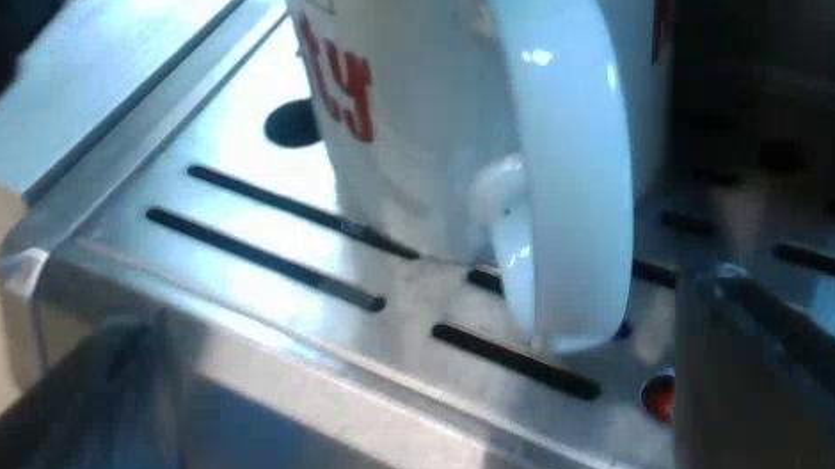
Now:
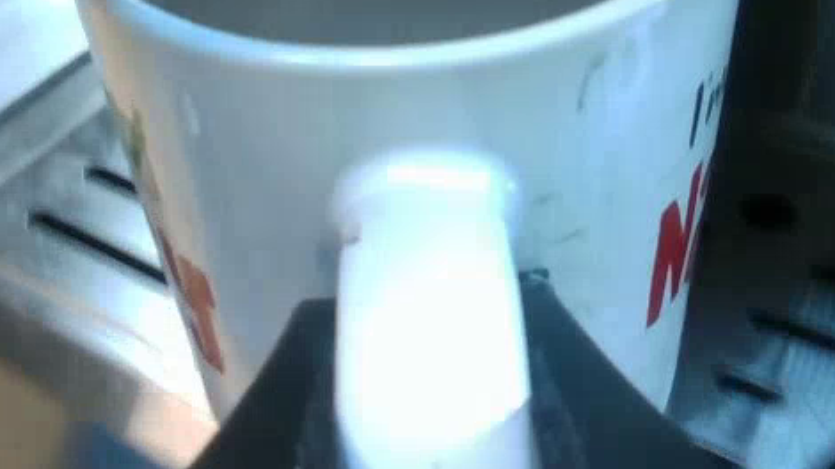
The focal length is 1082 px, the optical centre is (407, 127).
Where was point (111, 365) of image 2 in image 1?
[235, 335]
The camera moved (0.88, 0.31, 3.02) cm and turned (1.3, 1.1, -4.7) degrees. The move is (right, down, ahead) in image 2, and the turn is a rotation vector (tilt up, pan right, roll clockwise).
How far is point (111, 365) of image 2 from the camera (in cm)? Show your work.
Same point in image 1: (235, 335)
Lens distortion: small
Corrected for the turn = (235, 335) rotated by (-1.3, -1.1, 4.7) degrees = (195, 346)
Shift in x = 195 - 111 = 84 px
Pixels from centre = 195 - 407 = -212 px
Depth = (focal length · move right - pixels from centre · move ahead) / shift = (1082 · 0.88 - (-212) · 3.02) / 84 = (952.16 - (-640.24)) / 84 = 1592.4 / 84 = 19.0 cm
